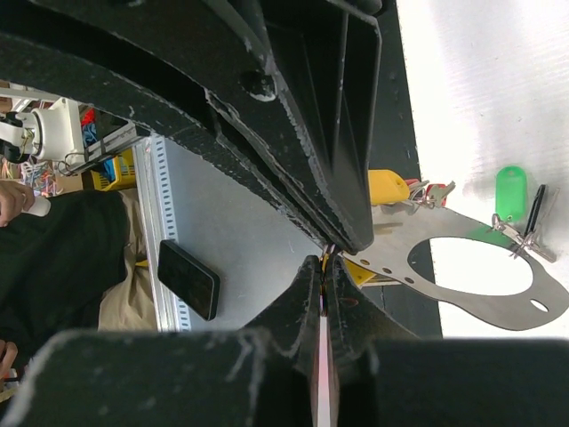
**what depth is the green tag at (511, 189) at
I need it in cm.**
31.2 centimeters

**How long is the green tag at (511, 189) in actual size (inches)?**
1.8 inches

